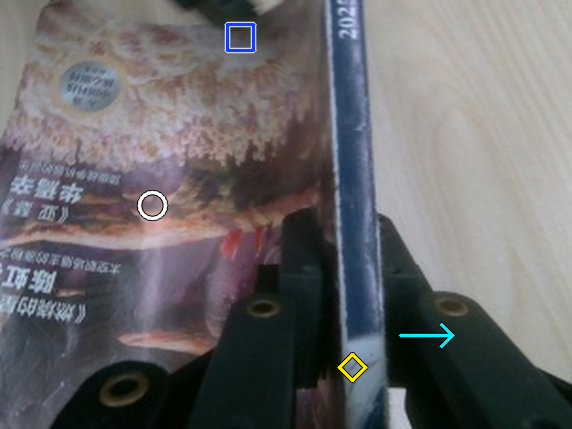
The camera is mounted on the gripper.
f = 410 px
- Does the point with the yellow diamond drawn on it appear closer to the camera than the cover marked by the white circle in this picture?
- yes
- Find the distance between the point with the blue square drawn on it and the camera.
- From the viewpoint of this photo, the point with the blue square drawn on it is 18.2 cm away.
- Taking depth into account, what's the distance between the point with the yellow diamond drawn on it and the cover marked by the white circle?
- Measured point to point, the point with the yellow diamond drawn on it and the cover marked by the white circle are 11.1 cm apart.
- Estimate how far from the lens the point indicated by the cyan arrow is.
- Seen from the camera, the point indicated by the cyan arrow lies at a depth of 6.4 cm.
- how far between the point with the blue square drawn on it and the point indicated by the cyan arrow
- Going straight from the point with the blue square drawn on it to the point indicated by the cyan arrow covers 16.1 cm.
